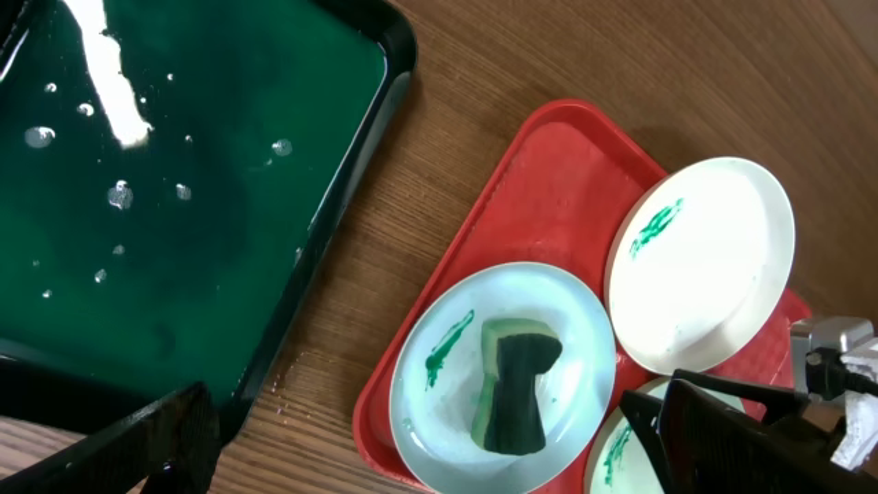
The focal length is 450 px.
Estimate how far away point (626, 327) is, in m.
0.368
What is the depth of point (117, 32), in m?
0.232
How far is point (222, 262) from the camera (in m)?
0.265
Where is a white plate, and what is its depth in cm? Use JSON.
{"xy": [531, 290], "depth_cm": 33.6}
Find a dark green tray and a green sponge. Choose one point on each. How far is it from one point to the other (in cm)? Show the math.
Dark green tray: at (157, 314), depth ≈ 25.8 cm
Green sponge: at (519, 342), depth ≈ 30.4 cm
Gap across the image ≈ 22.1 cm
Depth gap = 30.4 - 25.8 = 4.6 cm
Total distance = sqrt(gap across the image^2 + depth gap^2) = sqrt(22.1^2 + 4.6^2) = 22.6 cm
